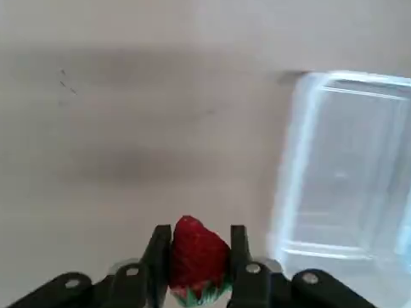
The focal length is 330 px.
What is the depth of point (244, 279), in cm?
10.3
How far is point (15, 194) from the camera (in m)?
0.317
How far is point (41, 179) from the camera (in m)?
0.313
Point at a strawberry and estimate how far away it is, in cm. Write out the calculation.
Location: (196, 257)
Edge pixels: (200, 221), (200, 304)
Span in pixels = 304 - 221 = 83 px
Physical span ~ 3.4 cm
Depth = focal length * physical span / span in pixels = 330 * 3.4 / 83 = 13.5 cm
